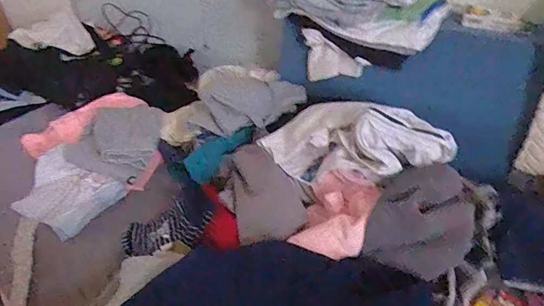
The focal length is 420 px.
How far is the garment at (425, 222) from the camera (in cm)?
67.0
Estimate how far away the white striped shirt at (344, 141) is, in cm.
76.2
